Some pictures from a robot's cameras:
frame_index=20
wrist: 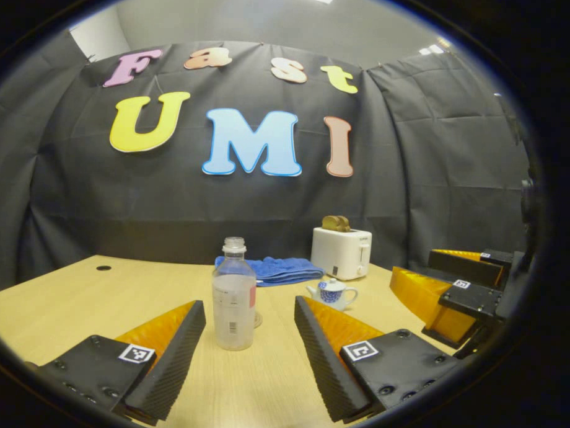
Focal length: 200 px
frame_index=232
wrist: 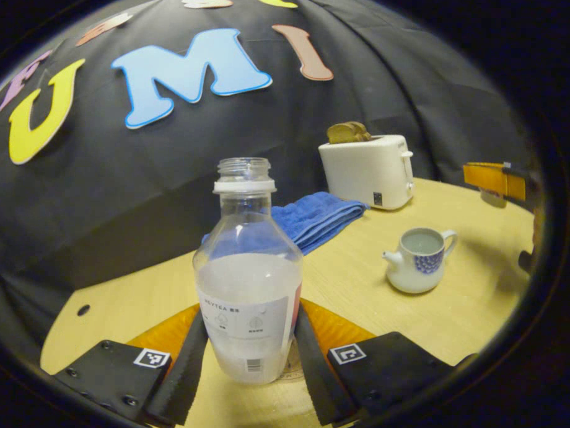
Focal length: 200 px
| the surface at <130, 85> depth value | 10 inches |
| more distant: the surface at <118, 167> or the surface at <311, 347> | the surface at <118, 167> |
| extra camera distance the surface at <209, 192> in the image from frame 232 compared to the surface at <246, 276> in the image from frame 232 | 12 inches |
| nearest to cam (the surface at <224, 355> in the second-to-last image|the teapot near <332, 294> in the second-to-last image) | the surface at <224, 355> in the second-to-last image |
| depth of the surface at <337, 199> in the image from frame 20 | 32 inches |
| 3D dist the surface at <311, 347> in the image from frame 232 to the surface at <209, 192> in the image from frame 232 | 16 inches |
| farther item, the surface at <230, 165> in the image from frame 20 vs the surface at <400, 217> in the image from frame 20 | the surface at <400, 217> in the image from frame 20 |
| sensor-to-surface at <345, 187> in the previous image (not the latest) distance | 32 inches |
